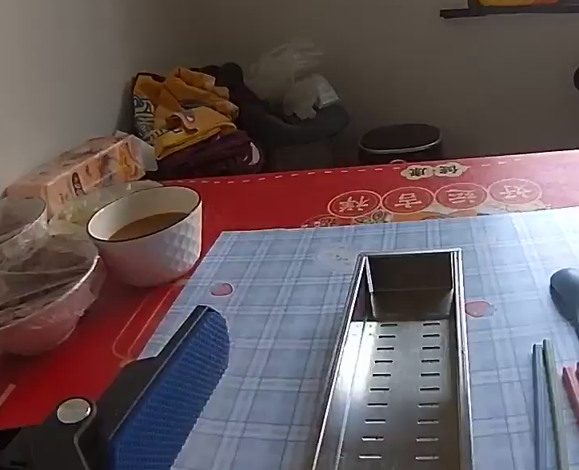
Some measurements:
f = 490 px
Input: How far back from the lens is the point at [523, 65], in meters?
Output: 1.257 meters, roughly.
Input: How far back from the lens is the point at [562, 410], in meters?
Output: 0.291 meters, roughly.
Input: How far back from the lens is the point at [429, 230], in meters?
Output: 0.558 meters, roughly.
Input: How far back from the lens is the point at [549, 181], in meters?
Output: 0.607 meters, roughly.
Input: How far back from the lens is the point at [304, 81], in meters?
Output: 1.234 meters, roughly.
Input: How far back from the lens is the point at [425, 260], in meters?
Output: 0.443 meters, roughly.
